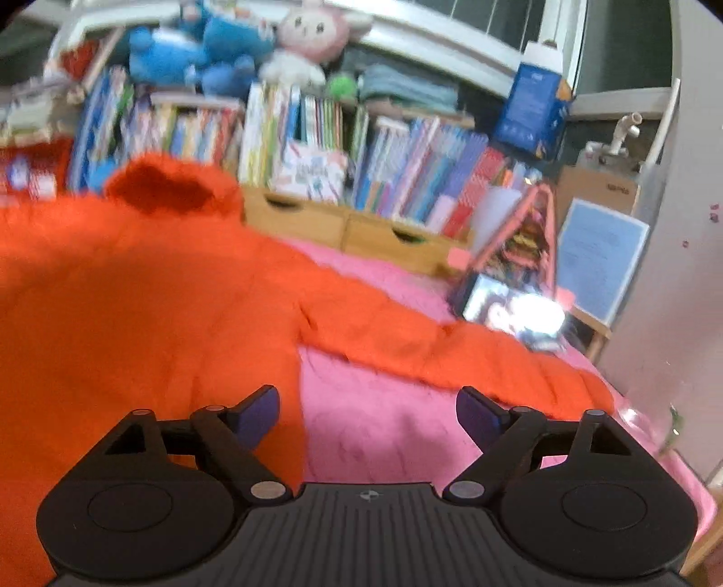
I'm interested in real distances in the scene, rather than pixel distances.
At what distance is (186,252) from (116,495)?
312mm

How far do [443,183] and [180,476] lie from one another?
67.1 centimetres

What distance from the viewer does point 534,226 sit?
1.480 feet

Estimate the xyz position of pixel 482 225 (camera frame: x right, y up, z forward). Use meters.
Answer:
(0.219, 0.167, 0.614)

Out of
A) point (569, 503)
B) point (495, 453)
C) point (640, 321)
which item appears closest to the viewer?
point (569, 503)

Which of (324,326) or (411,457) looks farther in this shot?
(324,326)

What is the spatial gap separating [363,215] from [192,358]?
47.3 cm

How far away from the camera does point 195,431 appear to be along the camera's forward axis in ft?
0.257

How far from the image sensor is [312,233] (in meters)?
0.590

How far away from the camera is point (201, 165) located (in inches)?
18.01

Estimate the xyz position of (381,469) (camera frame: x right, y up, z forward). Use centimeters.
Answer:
(0.7, -8.8, 17.7)

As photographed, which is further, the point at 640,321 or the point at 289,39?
the point at 289,39

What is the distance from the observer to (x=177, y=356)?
0.174 meters

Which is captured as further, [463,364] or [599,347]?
[599,347]

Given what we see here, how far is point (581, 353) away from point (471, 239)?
0.301 m

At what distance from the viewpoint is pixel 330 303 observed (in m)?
0.312

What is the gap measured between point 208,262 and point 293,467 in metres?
0.240

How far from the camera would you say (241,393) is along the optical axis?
0.166 meters

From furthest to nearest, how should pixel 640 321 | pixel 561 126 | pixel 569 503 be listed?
pixel 561 126 → pixel 640 321 → pixel 569 503

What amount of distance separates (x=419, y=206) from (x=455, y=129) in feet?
0.586

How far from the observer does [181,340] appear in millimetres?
188

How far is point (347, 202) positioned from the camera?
601mm

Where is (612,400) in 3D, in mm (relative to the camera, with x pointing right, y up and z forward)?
(273, -99, 300)
